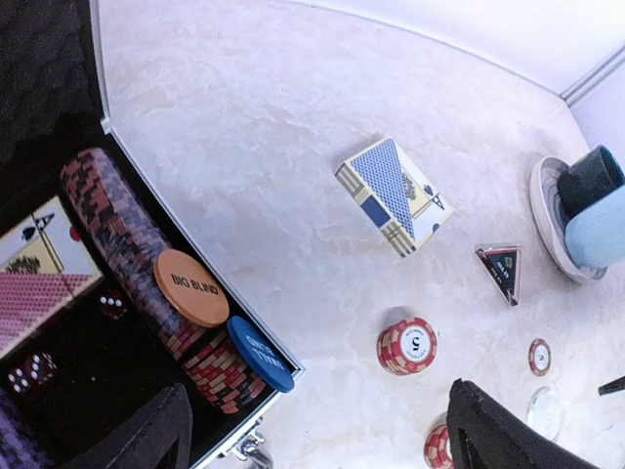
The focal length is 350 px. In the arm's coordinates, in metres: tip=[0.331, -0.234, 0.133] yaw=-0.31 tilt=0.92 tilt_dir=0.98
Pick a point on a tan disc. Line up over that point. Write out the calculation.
Tan disc: pixel (186, 282)
Spot straight below the gripper: (263, 394)
Offset right in the picture ≈ -0.043 m
Offset up in the picture ≈ 0.055 m
Picture right, in the arm's axes = (cos(yaw), sin(yaw)) = (cos(-0.31), sin(-0.31)) = (0.952, -0.305)
Picture up, in the arm's axes = (-sin(yaw), cos(yaw)) = (0.305, 0.952)
Move = offset right × picture right + offset up × picture up = -0.043 × (0.952, -0.305) + 0.055 × (0.305, 0.952) = (-0.024, 0.065) m
Target = tip + move = (0.331, -0.234) + (-0.024, 0.065) = (0.307, -0.169) m
Distance to move = √((-0.024)² + 0.065²) = 0.069 m
Lined up to begin with (within 0.02 m)? 0.069 ≥ 0.02, so no
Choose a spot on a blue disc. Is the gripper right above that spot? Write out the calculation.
Blue disc: pixel (259, 354)
Spot straight below the gripper: (263, 394)
Offset right in the picture ≈ -0.003 m
Offset up in the picture ≈ 0.022 m
Picture right, in the arm's axes = (cos(yaw), sin(yaw)) = (cos(-0.31), sin(-0.31)) = (0.952, -0.305)
Picture up, in the arm's axes = (-sin(yaw), cos(yaw)) = (0.305, 0.952)
Move = offset right × picture right + offset up × picture up = -0.003 × (0.952, -0.305) + 0.022 × (0.305, 0.952) = (0.004, 0.022) m
Target = tip + move = (0.331, -0.234) + (0.004, 0.022) = (0.335, -0.212) m
Distance to move = √(0.004² + 0.022²) = 0.022 m
Lined up (within 0.02 m)? 0.022 ≥ 0.02, so no
